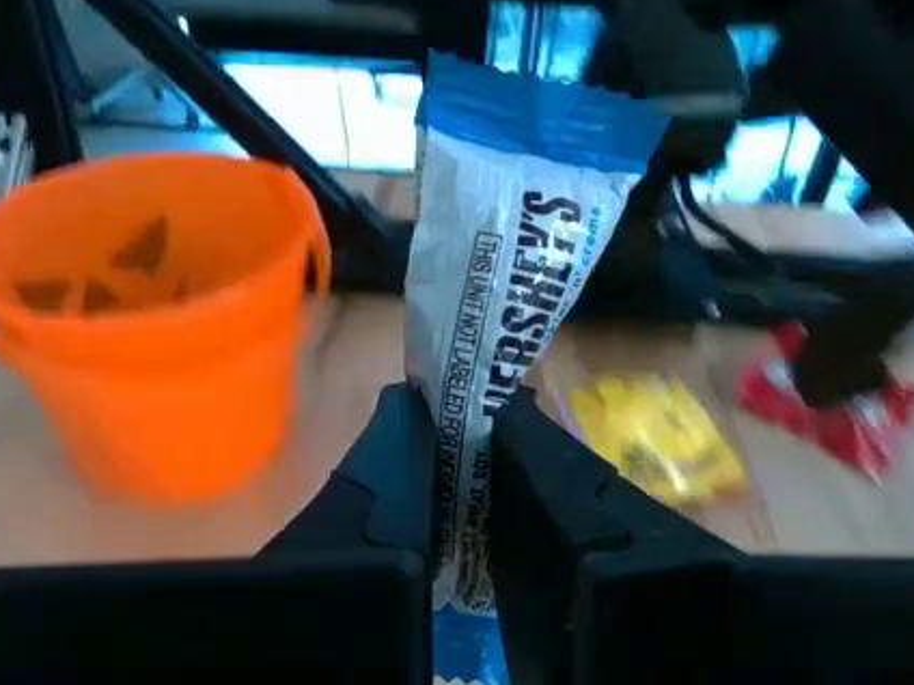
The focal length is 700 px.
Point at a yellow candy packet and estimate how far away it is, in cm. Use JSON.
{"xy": [649, 427], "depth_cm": 34.8}
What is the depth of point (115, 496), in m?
0.319
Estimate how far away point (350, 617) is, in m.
0.035
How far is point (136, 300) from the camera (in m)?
0.363
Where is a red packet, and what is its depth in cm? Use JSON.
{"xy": [859, 427], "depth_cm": 35.2}
